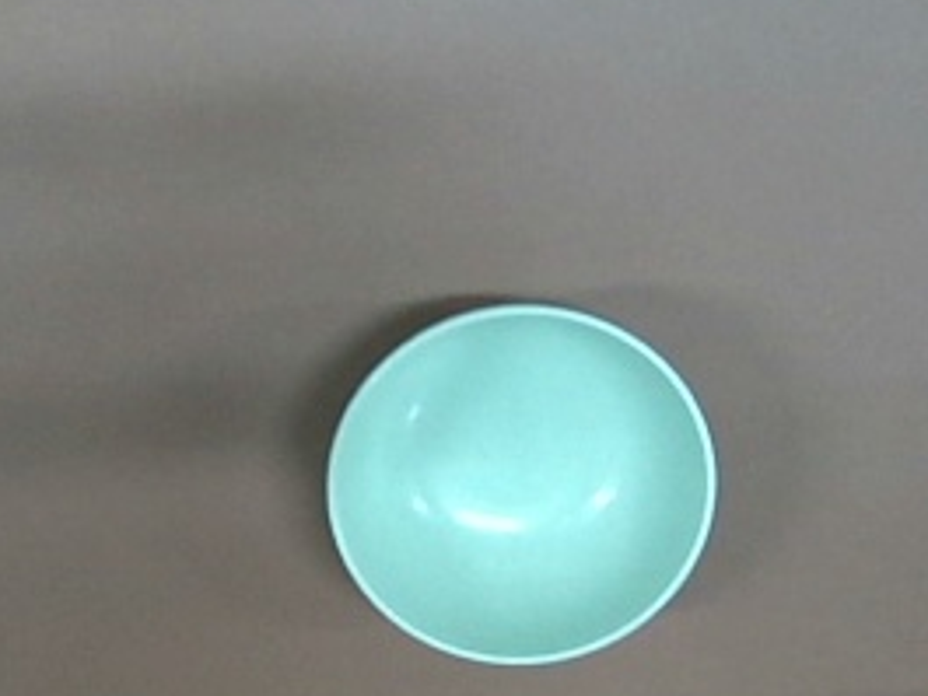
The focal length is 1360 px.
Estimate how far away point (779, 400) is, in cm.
51.9
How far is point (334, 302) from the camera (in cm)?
51.2
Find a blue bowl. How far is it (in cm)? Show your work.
Pixel: (523, 459)
Opposite edges: (330, 484), (712, 484)
Size in the image = 712 - 330 = 382 px
Real size ≈ 13.7 cm
Distance from the camera = focal length × real size / size in the image = 1360 × 13.7 / 382 = 48.8 cm
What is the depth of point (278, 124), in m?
0.490
